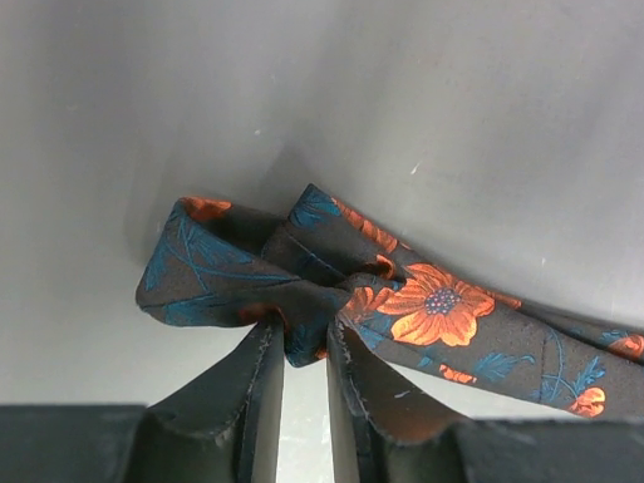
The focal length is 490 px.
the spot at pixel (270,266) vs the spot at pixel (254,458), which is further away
spot at pixel (270,266)

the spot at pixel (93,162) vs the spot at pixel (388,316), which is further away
spot at pixel (388,316)

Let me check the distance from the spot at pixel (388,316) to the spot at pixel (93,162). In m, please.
0.103

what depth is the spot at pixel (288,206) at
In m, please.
0.152

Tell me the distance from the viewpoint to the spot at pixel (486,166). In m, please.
0.167

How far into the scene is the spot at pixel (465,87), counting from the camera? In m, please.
0.154

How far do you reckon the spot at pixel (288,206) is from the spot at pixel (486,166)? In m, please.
0.069

